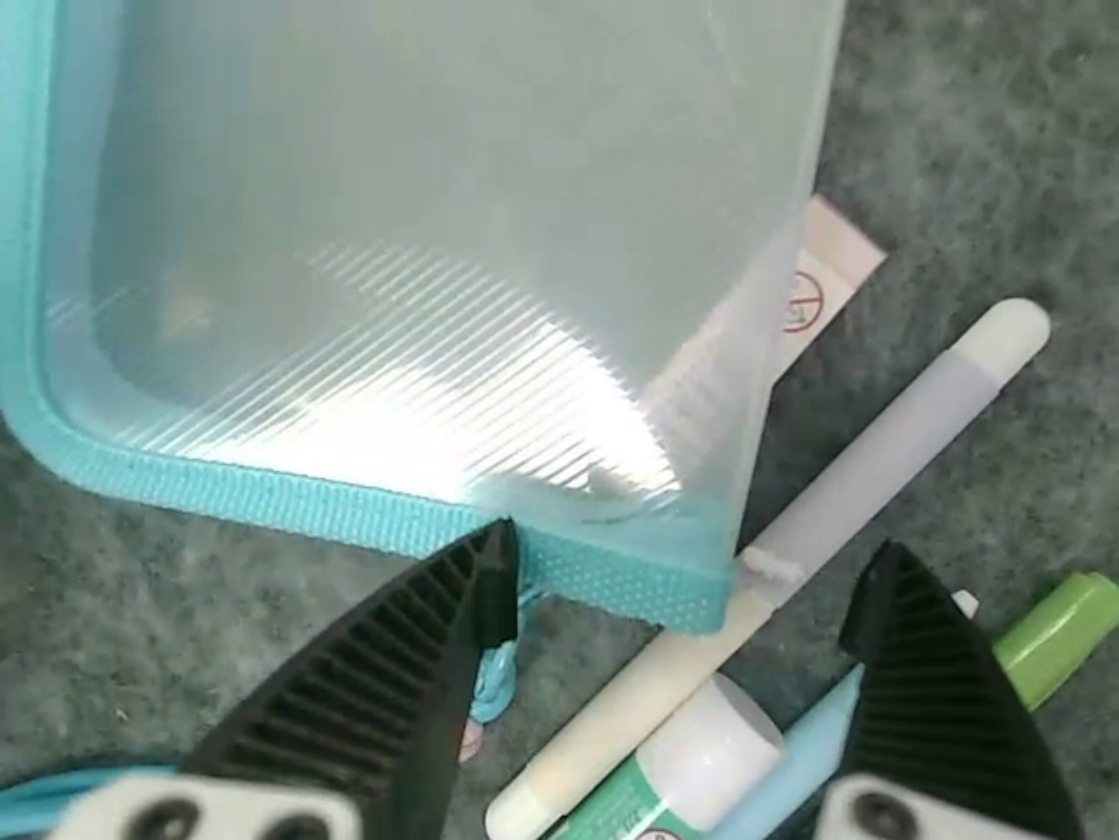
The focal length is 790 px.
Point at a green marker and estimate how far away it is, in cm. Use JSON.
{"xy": [1049, 639], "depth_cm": 15.1}
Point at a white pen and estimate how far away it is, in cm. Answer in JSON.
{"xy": [840, 525], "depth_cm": 14.4}
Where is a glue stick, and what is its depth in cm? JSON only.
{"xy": [701, 763], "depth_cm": 14.4}
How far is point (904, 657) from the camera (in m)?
0.097
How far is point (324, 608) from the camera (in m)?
0.153
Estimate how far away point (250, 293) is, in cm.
14.2
